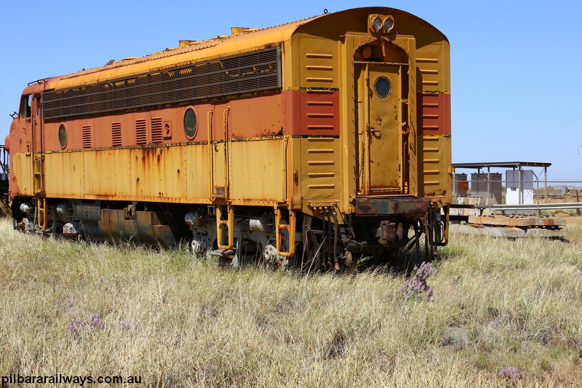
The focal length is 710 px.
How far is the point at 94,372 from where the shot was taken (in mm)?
5542

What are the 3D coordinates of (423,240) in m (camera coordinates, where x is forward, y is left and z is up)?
(13.92, -2.61, -0.93)

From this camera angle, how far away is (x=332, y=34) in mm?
9773

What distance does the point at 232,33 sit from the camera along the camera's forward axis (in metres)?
12.0

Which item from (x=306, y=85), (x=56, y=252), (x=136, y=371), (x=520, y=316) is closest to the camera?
(x=136, y=371)

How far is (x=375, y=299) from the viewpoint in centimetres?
812

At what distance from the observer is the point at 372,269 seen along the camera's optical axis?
10724 mm

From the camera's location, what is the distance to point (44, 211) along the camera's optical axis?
1613 centimetres

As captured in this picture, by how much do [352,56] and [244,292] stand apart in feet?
11.7

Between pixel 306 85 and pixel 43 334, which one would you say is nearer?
pixel 43 334

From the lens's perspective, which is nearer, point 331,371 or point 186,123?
point 331,371

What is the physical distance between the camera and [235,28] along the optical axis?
39.4 feet

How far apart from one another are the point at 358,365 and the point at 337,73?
501 centimetres

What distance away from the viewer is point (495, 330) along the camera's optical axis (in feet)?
23.5

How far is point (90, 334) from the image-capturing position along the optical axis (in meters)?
6.60

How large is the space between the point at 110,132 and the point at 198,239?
305 centimetres

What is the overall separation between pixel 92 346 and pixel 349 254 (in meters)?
4.43

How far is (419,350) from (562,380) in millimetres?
1224

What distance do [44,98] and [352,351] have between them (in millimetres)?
11851

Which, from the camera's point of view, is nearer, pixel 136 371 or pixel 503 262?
pixel 136 371

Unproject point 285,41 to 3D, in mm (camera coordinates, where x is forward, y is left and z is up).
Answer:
(9542, 79, 2057)

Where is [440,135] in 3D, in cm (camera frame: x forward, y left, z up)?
(1061, -225, 88)

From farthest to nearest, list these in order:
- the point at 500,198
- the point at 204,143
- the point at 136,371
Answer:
the point at 500,198 → the point at 204,143 → the point at 136,371
